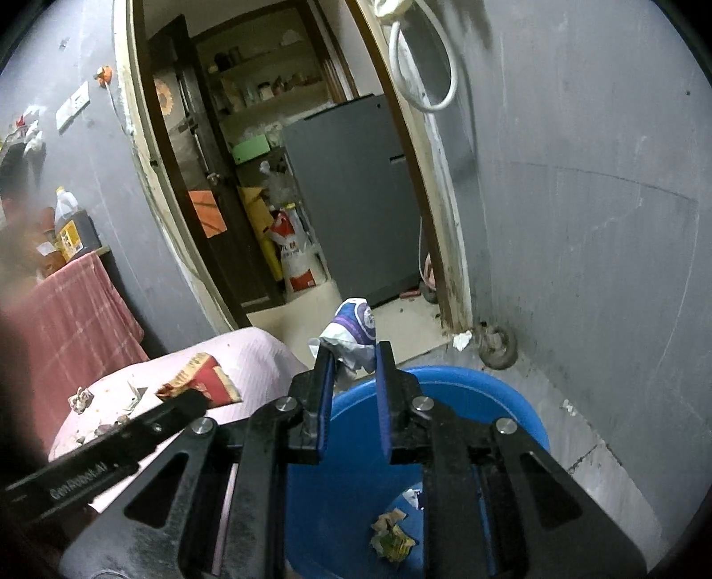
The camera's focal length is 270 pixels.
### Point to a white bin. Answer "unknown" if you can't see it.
unknown

### Can you tell me whether the white-and-purple wrapper or pixel x=312, y=384 is closer to the camera? Answer "unknown" if you can't see it.
pixel x=312, y=384

### Locate a blue bin with one point. Answer "unknown" if you can't see it.
x=490, y=401

### Give the depth of pixel x=428, y=373 relative to the camera. I need it in inches. Leave out the unit.
11.8

